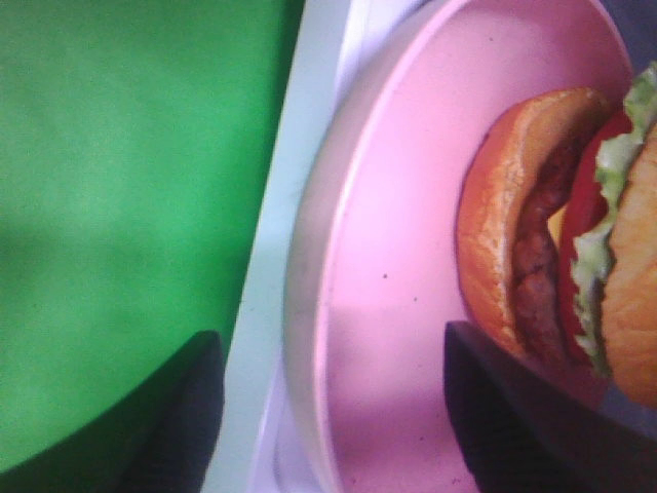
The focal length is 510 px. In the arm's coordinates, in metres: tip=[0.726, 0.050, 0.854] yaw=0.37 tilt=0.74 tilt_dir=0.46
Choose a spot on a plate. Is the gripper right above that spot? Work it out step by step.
Plate: at (400, 258)
Where the gripper would land: (166, 265)
Error right in the image ≈ 0.066 m
Error up in the image ≈ -0.001 m
Image right, in the arm's axes = (cos(yaw), sin(yaw)) = (cos(0.37), sin(0.37)) = (0.932, 0.362)
Image up, in the arm's axes = (-sin(yaw), cos(yaw)) = (-0.362, 0.932)
Move = error right × image right + error up × image up = 0.066 × (0.932, 0.362) + (-0.001) × (-0.362, 0.932) = (0.062, 0.023) m
Target = tip + move = (0.726, 0.050) + (0.062, 0.023) = (0.788, 0.073) m
Distance to move = √(0.062² + 0.023²) = 0.066 m
Lined up (within 0.02 m)? 0.066 ≥ 0.02, so no
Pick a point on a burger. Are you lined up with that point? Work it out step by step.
Burger: at (534, 236)
Where the gripper would land: (166, 265)
Error right in the image ≈ 0.100 m
Error up in the image ≈ 0.008 m
Image right, in the arm's axes = (cos(yaw), sin(yaw)) = (cos(0.37), sin(0.37)) = (0.932, 0.362)
Image up, in the arm's axes = (-sin(yaw), cos(yaw)) = (-0.362, 0.932)
Move = error right × image right + error up × image up = 0.100 × (0.932, 0.362) + 0.008 × (-0.362, 0.932) = (0.090, 0.044) m
Target = tip + move = (0.726, 0.050) + (0.090, 0.044) = (0.816, 0.094) m
Distance to move = √(0.090² + 0.044²) = 0.100 m
Lined up (within 0.02 m)? 0.100 ≥ 0.02, so no
